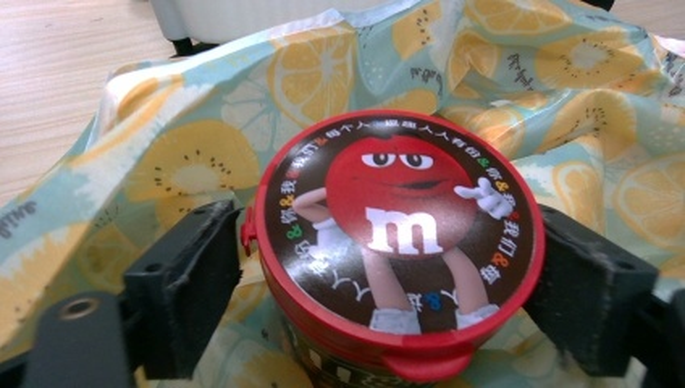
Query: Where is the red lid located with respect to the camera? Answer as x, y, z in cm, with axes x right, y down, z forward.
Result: (1.2, 0.7, 7.1)
